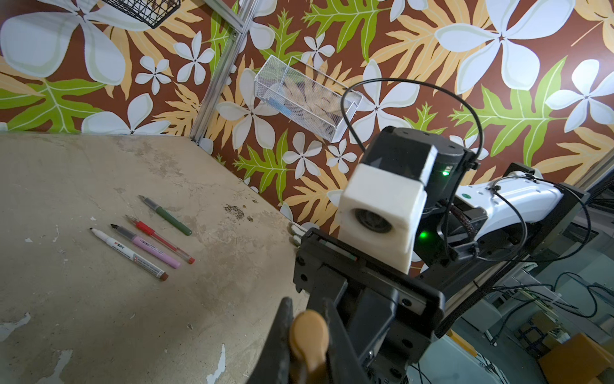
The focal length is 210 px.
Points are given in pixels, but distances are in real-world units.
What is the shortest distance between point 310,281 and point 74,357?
0.856ft

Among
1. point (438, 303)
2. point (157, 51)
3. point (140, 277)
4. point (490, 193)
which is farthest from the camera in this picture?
point (157, 51)

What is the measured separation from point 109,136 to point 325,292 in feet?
2.104

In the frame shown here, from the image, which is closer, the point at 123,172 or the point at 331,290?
the point at 331,290

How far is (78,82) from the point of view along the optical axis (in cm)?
44.4

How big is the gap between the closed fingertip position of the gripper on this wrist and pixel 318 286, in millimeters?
44

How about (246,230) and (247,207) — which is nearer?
(246,230)

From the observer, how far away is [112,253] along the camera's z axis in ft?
1.033

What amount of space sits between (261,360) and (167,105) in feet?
2.542

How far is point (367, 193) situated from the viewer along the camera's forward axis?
0.297 ft

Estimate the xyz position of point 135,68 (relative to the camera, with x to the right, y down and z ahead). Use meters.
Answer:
(-0.413, -0.274, 0.521)

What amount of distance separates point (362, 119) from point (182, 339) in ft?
2.063

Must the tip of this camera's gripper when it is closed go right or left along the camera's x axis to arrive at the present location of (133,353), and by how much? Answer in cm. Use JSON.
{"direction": "left", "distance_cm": 19.7}

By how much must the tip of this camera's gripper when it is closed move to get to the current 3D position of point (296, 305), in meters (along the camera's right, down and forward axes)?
(-0.018, 0.171, 0.344)

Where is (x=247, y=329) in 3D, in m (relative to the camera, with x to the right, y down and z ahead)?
(-0.093, 0.208, 0.342)

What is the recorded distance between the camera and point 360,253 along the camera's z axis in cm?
14.8

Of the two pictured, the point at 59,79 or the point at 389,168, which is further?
the point at 59,79

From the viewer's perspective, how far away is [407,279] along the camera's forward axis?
13.8cm

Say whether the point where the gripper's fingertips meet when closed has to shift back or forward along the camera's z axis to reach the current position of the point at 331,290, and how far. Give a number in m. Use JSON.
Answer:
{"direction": "forward", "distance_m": 0.040}

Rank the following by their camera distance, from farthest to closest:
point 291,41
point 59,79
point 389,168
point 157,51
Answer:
1. point 291,41
2. point 157,51
3. point 59,79
4. point 389,168

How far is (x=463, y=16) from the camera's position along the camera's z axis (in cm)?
53.8

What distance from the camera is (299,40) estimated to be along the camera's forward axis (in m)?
0.667

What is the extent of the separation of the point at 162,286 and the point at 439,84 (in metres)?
0.746

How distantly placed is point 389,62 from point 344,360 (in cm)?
69.9

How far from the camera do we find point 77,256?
0.942 feet

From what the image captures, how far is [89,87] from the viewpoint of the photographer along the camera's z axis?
1.525 feet

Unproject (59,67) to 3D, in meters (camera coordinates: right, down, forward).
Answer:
(-0.468, -0.218, 0.408)
